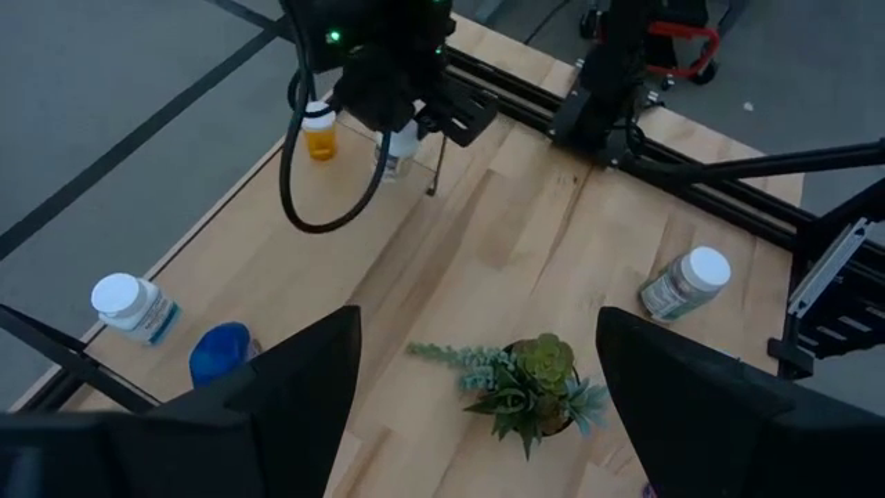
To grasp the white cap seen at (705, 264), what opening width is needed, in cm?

Roughly 5.0 centimetres.

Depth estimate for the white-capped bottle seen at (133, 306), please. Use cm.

Roughly 40.2 centimetres.

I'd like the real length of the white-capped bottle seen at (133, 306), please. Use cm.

Roughly 8.1 centimetres.

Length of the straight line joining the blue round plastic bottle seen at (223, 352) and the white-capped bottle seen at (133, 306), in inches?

Roughly 4.0 inches.

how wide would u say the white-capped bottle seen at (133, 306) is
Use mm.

Roughly 51 millimetres.

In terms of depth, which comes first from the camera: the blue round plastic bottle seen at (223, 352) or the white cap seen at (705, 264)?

The blue round plastic bottle.

